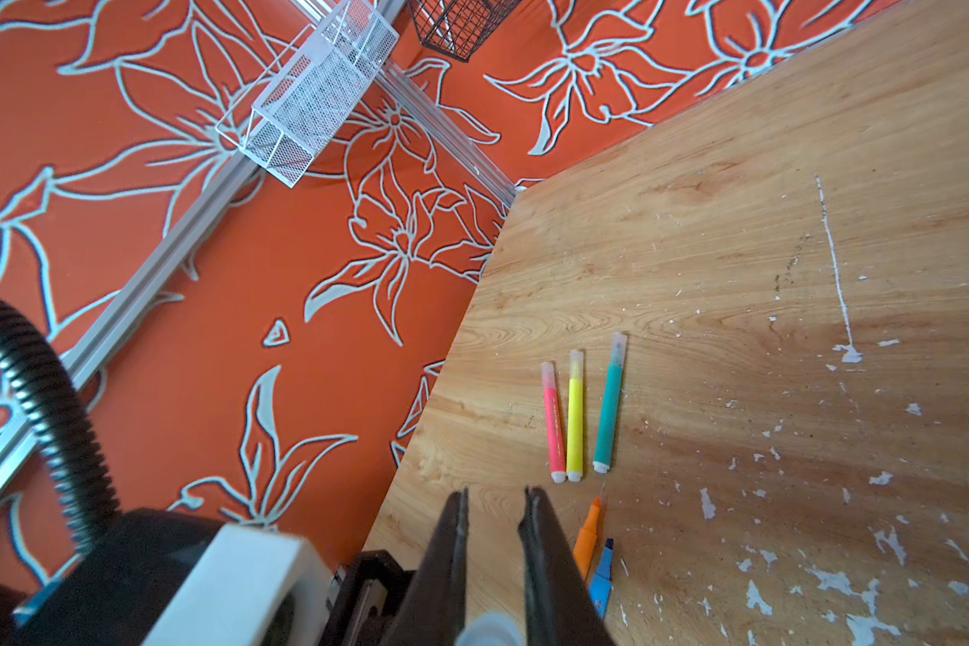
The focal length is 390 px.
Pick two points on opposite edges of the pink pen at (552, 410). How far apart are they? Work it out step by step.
Actual span ≈ 13.5 cm
Edge pixels: (548, 361), (559, 482)
Span in the image = √((559 − 548)² + (482 − 361)²) = 121 px
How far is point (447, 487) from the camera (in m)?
0.515
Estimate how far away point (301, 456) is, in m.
0.598
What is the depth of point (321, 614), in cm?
9.9
